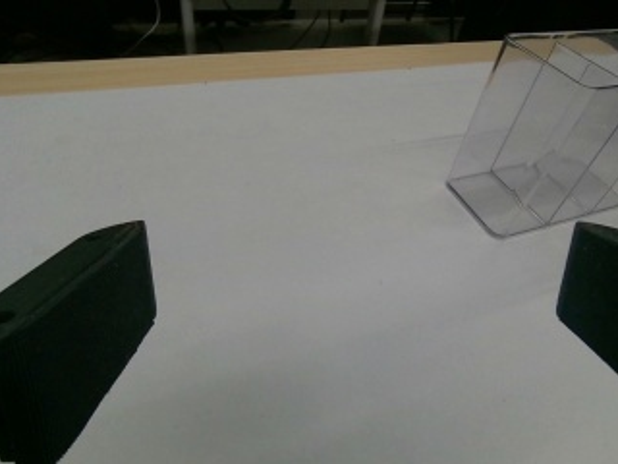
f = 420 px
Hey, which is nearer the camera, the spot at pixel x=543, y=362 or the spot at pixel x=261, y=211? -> the spot at pixel x=543, y=362
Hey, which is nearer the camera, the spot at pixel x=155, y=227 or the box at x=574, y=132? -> the box at x=574, y=132
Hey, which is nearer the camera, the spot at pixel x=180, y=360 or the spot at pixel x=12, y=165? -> the spot at pixel x=180, y=360
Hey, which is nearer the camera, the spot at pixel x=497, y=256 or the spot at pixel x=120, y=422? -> the spot at pixel x=120, y=422
